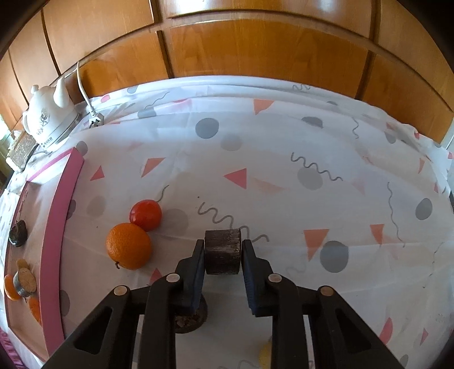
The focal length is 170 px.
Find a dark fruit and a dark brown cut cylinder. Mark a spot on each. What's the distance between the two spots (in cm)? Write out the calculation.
Dark fruit: pixel (193, 321), depth ≈ 9.2 cm
Dark brown cut cylinder: pixel (223, 251), depth ≈ 11.0 cm
Gap in the image plane ≈ 4.9 cm
Depth gap = 11.0 - 9.2 = 1.8 cm
Straight-line distance = √(gap in the image plane² + depth gap²) = √(4.9² + 1.8²) = 5.2 cm
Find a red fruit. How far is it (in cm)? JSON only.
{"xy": [145, 215], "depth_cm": 13.6}
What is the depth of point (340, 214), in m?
0.144
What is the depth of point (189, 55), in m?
0.242
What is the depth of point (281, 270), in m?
0.123
